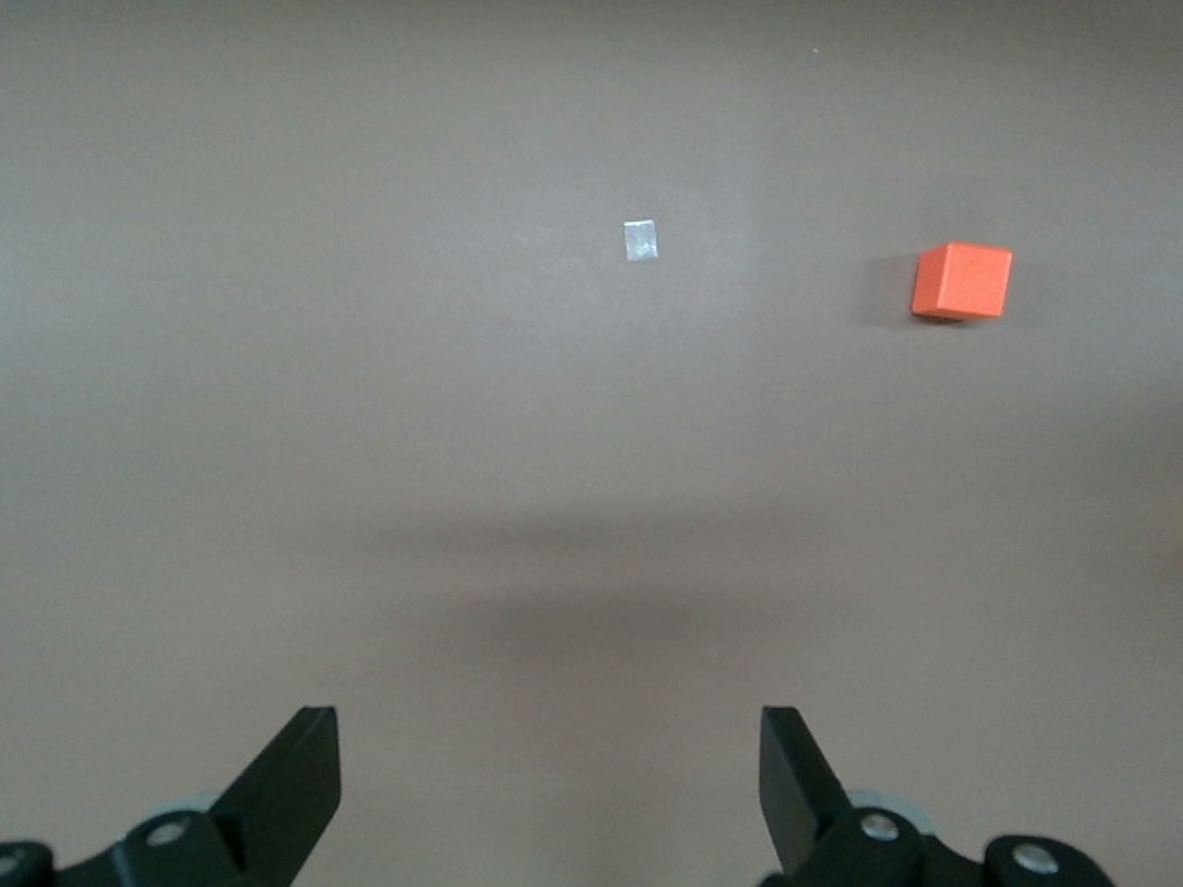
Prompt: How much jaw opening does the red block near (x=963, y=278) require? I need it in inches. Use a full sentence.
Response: The red block near (x=963, y=278) is approximately 2.5 inches in width.

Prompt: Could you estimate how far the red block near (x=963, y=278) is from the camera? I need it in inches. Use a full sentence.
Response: The distance from the camera to the red block near (x=963, y=278) is 20.5 inches.

